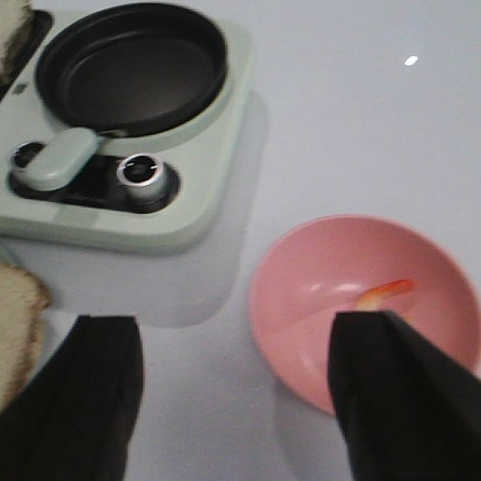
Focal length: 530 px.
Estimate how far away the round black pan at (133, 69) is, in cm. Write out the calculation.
Physical size ≈ 16.1 cm
Opposite edges: (37, 69), (226, 69)
Apparent size = 226 - 37 = 189 px
Depth = focal length · physical size / apparent size = 530 · 16.1 / 189 = 45.1 cm
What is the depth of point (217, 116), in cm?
41.7
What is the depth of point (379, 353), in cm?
9.5
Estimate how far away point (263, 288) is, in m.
0.33
